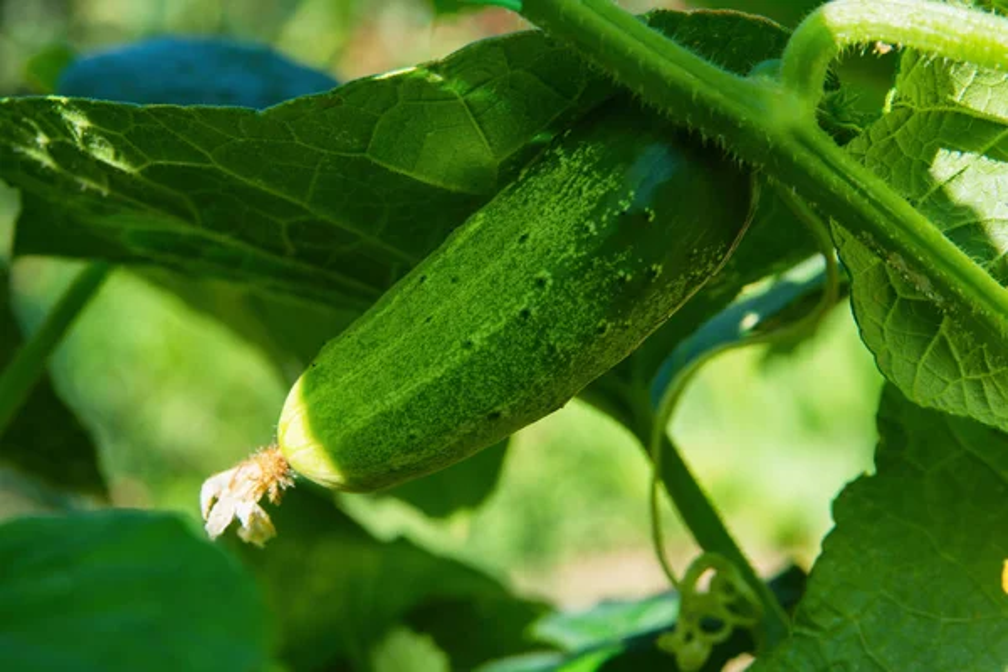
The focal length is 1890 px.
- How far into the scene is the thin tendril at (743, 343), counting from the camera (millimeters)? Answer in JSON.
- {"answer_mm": 425}
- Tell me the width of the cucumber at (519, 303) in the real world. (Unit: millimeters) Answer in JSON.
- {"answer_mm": 36}
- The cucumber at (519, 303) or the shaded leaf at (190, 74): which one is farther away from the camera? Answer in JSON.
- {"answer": "shaded leaf"}
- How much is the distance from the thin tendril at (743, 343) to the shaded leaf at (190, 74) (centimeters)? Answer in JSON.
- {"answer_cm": 14.6}
